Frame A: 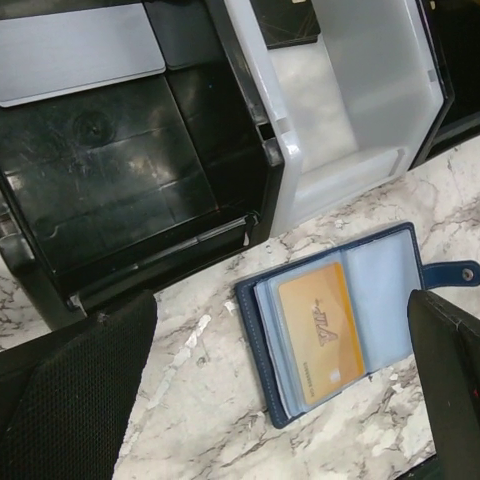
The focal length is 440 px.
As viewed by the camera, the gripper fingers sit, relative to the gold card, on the left.
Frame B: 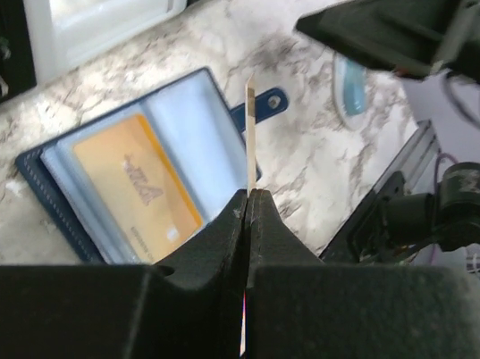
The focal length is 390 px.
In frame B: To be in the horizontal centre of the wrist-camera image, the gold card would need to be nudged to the right.
